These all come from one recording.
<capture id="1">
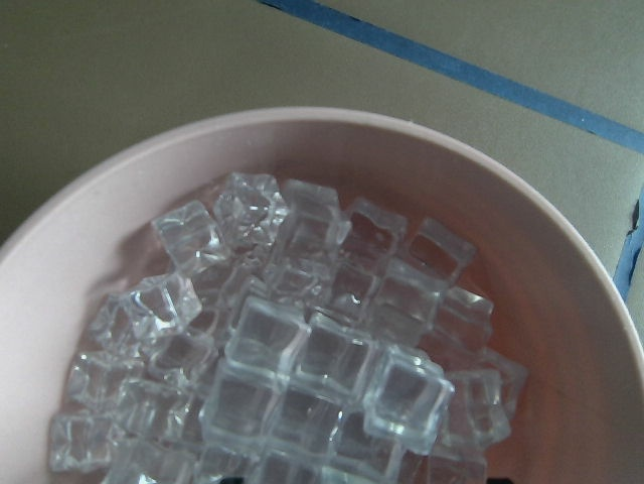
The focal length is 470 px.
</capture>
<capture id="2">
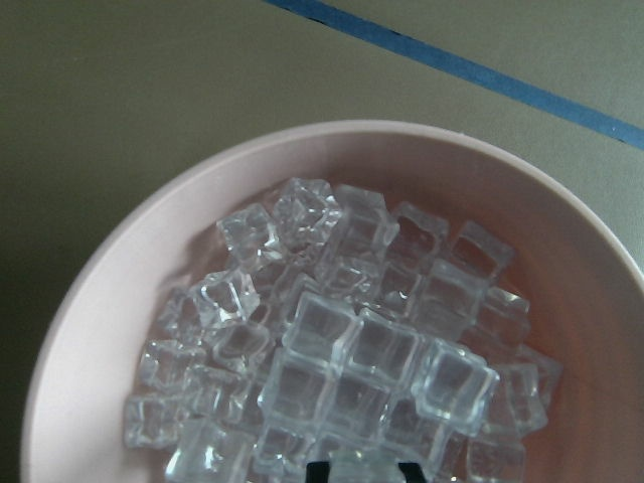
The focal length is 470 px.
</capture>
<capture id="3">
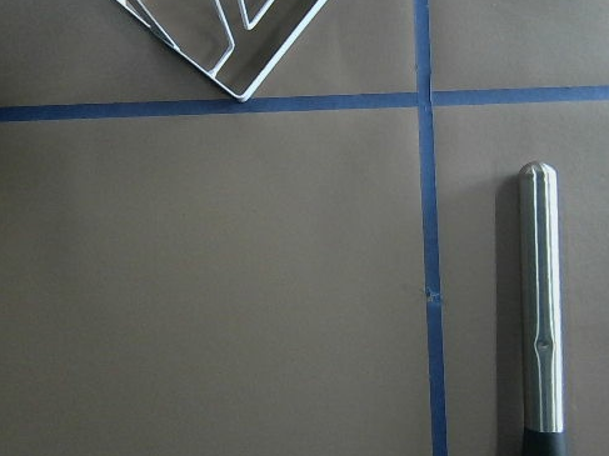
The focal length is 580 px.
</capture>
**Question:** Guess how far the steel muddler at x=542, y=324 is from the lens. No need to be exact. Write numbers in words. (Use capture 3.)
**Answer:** Three hundred seventy-seven millimetres

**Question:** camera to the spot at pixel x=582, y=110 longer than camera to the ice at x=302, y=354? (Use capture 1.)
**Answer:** Yes

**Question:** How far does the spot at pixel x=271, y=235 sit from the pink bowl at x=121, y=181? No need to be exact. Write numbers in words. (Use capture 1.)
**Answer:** Fifty-six millimetres

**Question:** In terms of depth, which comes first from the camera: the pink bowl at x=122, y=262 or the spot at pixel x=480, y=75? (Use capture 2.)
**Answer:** The pink bowl at x=122, y=262

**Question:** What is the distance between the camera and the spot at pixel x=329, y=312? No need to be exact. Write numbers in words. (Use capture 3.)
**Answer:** Three hundred ninety-two millimetres

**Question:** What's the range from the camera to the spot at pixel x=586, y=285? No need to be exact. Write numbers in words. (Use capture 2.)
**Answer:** One hundred sixty-three millimetres

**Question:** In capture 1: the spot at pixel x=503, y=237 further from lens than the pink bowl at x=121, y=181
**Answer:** Yes

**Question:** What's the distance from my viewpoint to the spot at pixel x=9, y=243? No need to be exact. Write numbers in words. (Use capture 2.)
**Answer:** Two hundred twenty-four millimetres

